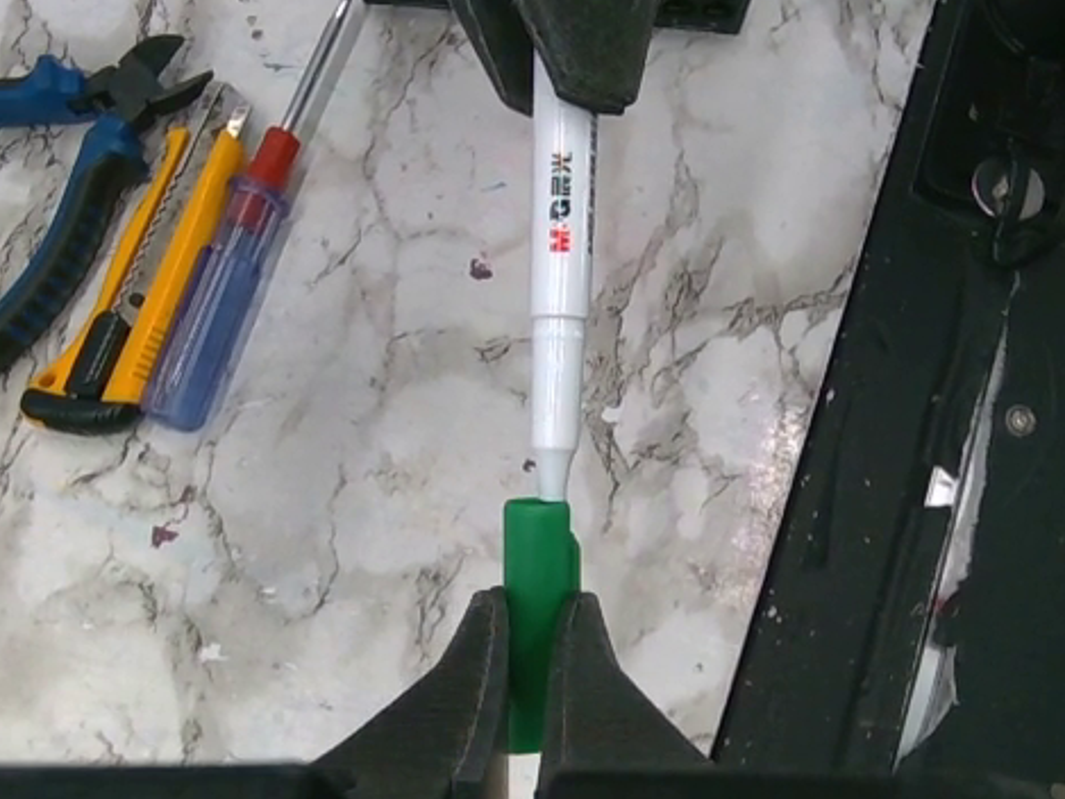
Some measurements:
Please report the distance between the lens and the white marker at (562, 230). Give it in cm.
I'd say 13.7 cm.
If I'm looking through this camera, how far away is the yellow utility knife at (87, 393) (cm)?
Roughly 30.4 cm.
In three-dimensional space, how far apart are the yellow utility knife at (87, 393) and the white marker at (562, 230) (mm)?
Looks like 237 mm.
